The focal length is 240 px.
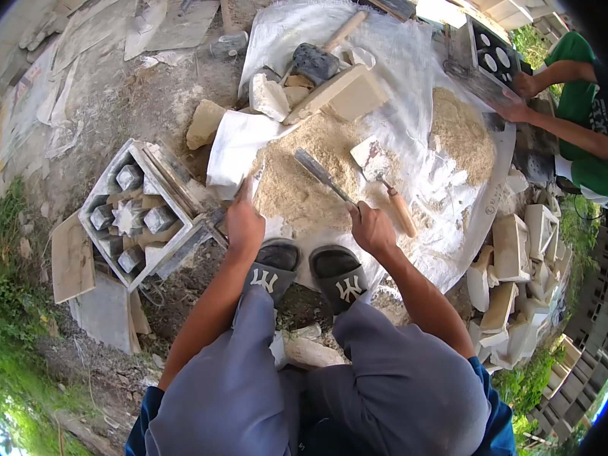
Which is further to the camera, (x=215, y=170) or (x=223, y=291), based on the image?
(x=215, y=170)

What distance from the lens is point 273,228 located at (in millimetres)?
526

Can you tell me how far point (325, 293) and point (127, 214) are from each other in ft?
1.53

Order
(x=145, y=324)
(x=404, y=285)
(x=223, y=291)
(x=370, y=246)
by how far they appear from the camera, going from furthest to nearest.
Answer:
(x=145, y=324)
(x=370, y=246)
(x=404, y=285)
(x=223, y=291)

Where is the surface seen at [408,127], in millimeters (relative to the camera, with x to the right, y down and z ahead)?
(260, -247, 496)

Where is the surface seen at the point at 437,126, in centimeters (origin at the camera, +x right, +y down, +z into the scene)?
(35.7, -26.7, 50.4)

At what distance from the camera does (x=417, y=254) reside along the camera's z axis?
1.910ft

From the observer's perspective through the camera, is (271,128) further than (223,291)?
Yes

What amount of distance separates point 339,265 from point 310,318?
166 mm

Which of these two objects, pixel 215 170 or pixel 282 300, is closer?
pixel 215 170

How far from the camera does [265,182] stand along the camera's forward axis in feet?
1.66

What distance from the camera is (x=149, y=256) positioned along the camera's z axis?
383 millimetres

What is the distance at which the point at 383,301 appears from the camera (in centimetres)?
59.2

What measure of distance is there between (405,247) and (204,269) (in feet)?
1.69

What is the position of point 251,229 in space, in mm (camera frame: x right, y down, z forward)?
(-97, 3, 425)

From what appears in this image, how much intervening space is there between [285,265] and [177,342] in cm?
28.5

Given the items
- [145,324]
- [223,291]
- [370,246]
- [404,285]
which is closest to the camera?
[223,291]

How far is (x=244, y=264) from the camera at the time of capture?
41.0cm

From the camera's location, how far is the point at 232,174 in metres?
0.45

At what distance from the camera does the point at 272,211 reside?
0.52m

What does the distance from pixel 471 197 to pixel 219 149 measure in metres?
0.68

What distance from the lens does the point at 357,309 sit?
15.81 inches

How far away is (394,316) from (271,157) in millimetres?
545
